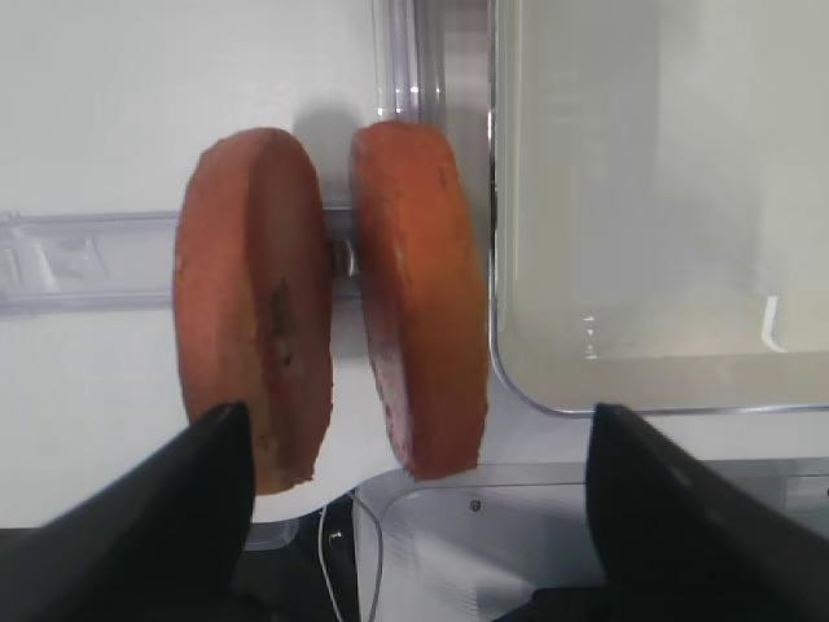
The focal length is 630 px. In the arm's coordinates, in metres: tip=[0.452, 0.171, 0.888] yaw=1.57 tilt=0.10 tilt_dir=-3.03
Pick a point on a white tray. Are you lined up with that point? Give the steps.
White tray: pixel (501, 259)
Going straight down, the gripper lands at: (420, 398)
Gap right in the picture ≈ 0.028 m
Gap up in the picture ≈ 0.008 m
Picture right, in the arm's axes = (cos(yaw), sin(yaw)) = (cos(1.57), sin(1.57)) = (0.001, 1.000)
Picture up, in the arm's axes = (-sin(yaw), cos(yaw)) = (-1.000, 0.001)
Move = gap right * picture right + gap up * picture up = 0.028 * (0.001, 1.000) + 0.008 * (-1.000, 0.001) = (-0.008, 0.028) m
Goal = tip + move = (0.452, 0.171) + (-0.008, 0.028) = (0.444, 0.199) m
Length of the move = sqrt((-0.008)^2 + 0.028^2) = 0.029 m
Lined up (within 0.02 m)? 0.029 >= 0.02, so no
